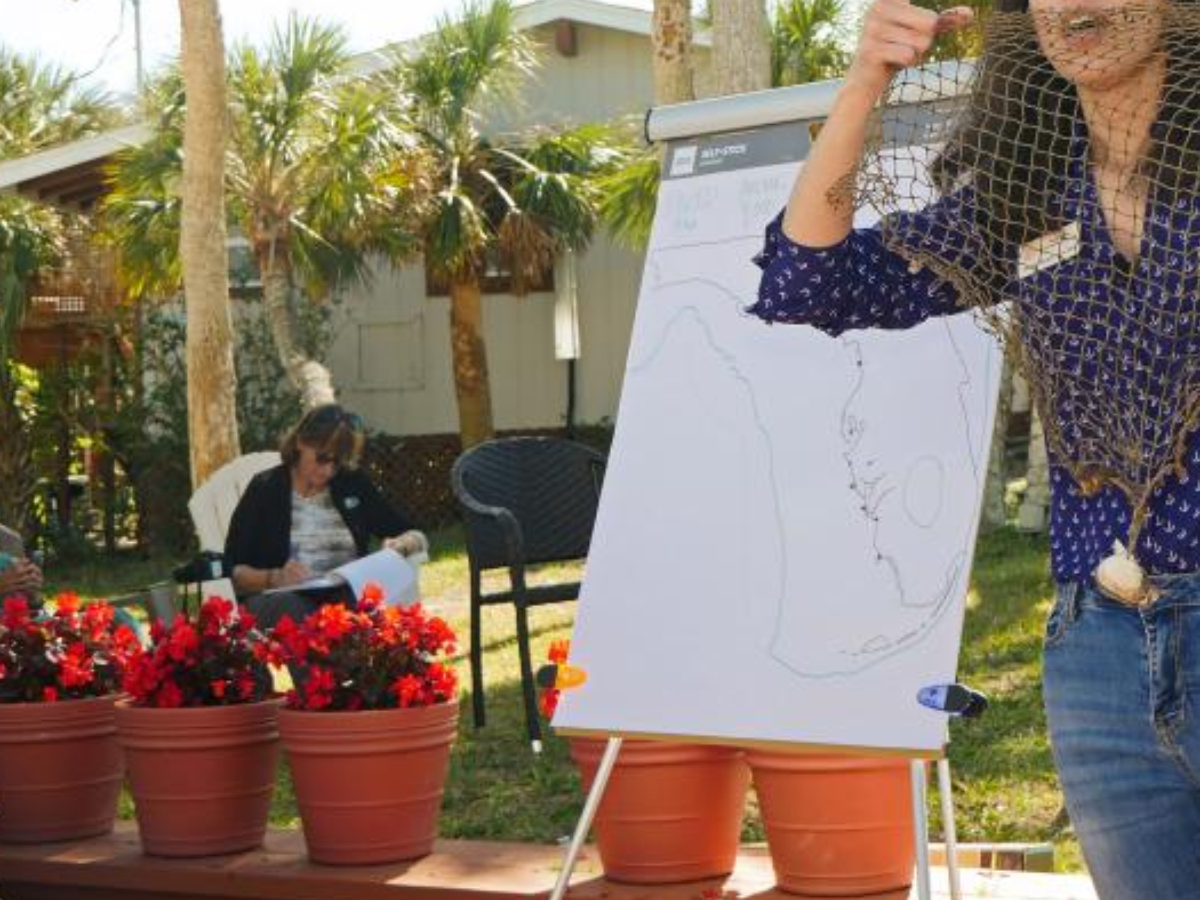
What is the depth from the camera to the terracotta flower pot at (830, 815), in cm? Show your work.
Edges: (759, 817), (914, 817)
Real span across the view ≈ 29.1 cm
Span in pixels = 914 − 759 = 155 px
Focal length ≈ 2000 px
Distance from the camera = focal length × real span / span in pixels = 2000 × 29.1 / 155 = 375.5 cm
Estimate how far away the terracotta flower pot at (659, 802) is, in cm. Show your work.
Edges: (583, 786), (749, 786)
Real span across the view ≈ 32.9 cm
Span in pixels = 749 − 583 = 166 px
Distance from the camera = focal length × real span / span in pixels = 2000 × 32.9 / 166 = 396.4 cm
